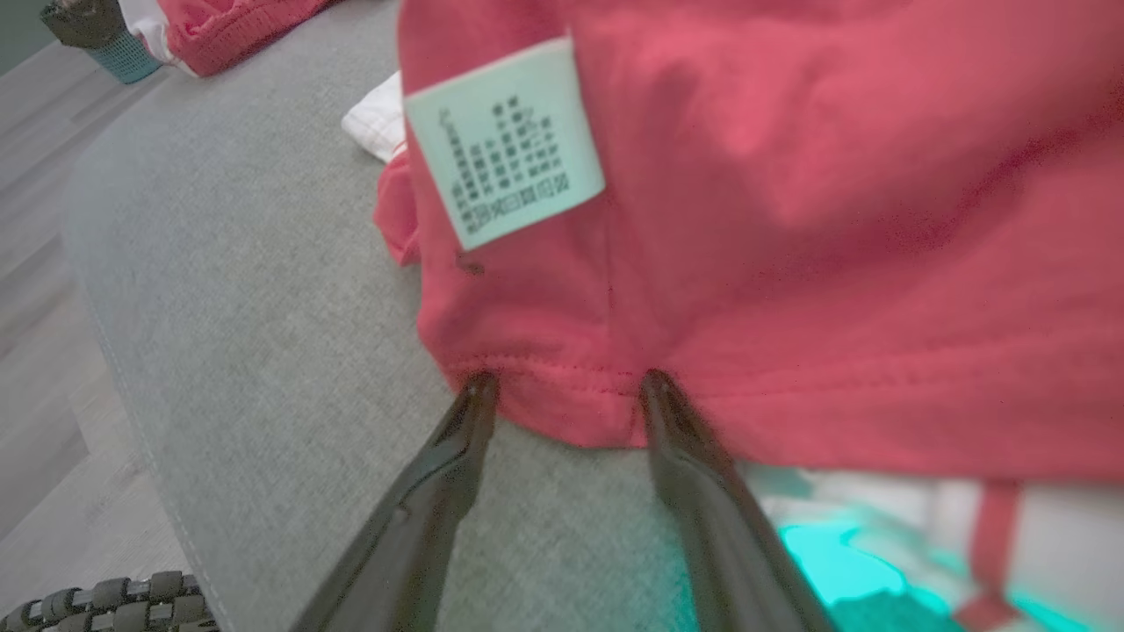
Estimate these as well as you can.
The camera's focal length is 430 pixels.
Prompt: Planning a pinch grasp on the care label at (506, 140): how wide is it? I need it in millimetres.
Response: 29 mm

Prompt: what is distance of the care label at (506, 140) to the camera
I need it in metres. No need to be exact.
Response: 0.07 m

